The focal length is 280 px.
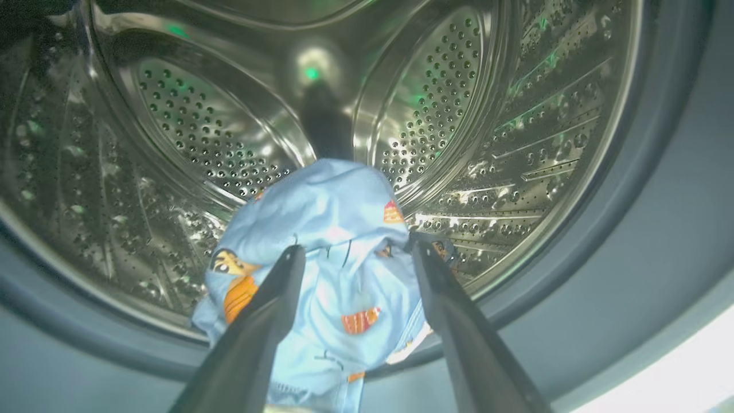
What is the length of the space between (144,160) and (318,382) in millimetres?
373

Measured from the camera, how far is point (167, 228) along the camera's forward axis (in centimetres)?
34.2

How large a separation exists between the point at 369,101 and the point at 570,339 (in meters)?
0.35

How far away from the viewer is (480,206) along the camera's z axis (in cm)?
39.1

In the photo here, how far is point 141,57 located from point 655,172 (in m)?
0.47

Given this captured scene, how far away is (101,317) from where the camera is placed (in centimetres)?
15.9

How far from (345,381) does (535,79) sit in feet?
1.27

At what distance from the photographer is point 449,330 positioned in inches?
2.91

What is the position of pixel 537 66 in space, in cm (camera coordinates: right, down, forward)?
(20.8, -18.7, 33.3)

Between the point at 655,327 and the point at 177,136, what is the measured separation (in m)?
0.49

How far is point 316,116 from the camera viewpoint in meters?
0.39

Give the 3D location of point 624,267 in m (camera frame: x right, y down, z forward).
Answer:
(0.118, 0.022, 0.124)

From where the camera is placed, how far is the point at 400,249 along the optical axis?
14.8cm

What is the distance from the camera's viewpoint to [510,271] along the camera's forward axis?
19.6 centimetres

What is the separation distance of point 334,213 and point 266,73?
0.29 metres

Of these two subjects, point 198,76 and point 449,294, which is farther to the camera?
point 198,76

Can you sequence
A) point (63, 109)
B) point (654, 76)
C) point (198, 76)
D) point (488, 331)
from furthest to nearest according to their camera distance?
point (198, 76) → point (63, 109) → point (654, 76) → point (488, 331)

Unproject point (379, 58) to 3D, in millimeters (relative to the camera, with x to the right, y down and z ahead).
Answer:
(18, -207, 358)

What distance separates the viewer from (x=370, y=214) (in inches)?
5.97

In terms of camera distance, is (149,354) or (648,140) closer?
(648,140)

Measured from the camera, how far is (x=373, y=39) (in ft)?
1.12

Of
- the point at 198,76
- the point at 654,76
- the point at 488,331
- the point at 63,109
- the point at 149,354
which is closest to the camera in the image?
the point at 488,331

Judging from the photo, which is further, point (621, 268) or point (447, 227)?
point (447, 227)
